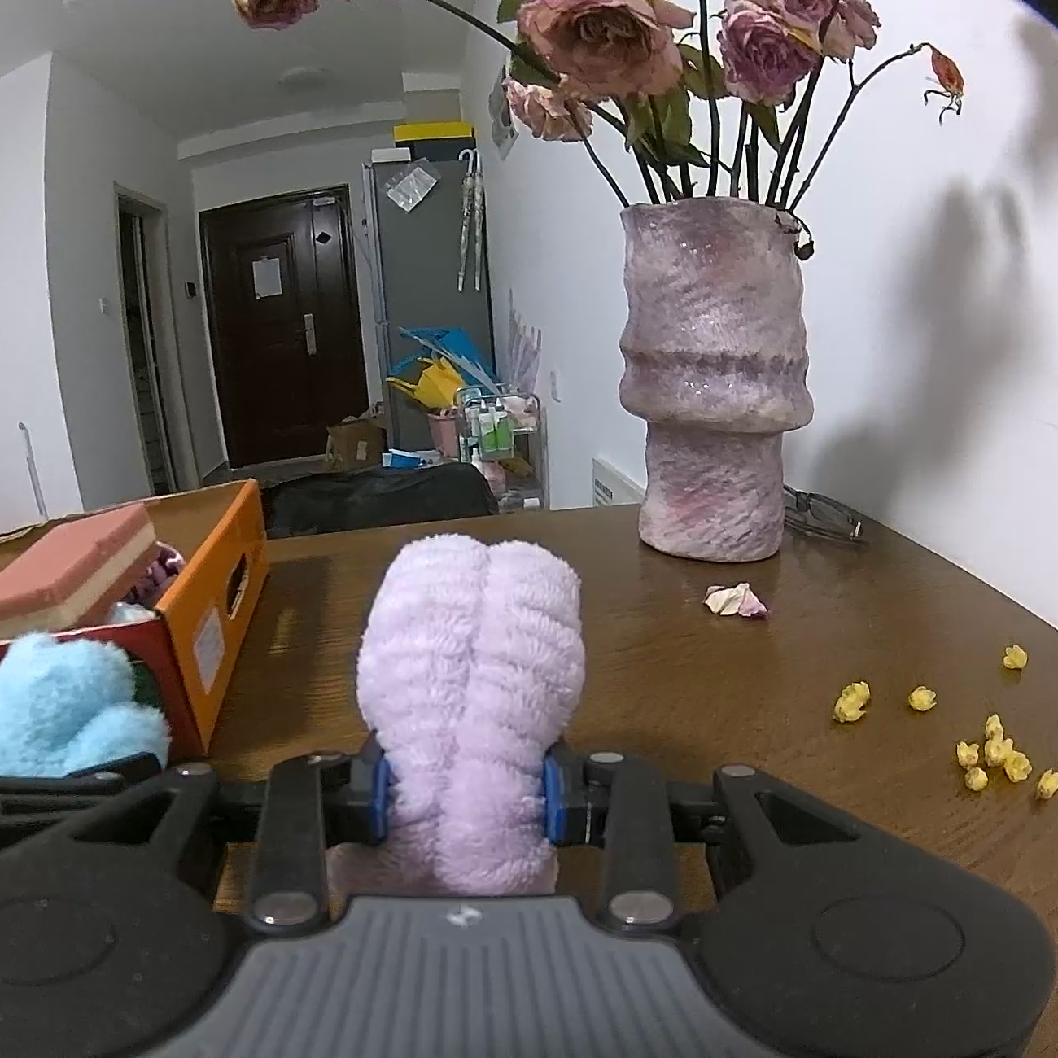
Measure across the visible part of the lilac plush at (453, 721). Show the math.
True size ≈ 4.2 cm
Edge pixels: (358, 708), (559, 737)
Apparent size = √((559 − 358)² + (737 − 708)²) = 203 px
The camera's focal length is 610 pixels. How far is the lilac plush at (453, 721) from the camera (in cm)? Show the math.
Distance = focal length × true size ÷ apparent size = 610 × 4.2 ÷ 203 = 12.6 cm
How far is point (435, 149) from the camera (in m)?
2.405
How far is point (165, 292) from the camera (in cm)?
330.1
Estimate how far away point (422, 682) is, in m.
0.118
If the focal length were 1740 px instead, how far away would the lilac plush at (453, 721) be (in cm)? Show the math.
Distance = focal length × true size ÷ apparent size = 1740 × 4.2 ÷ 203 = 36.0 cm
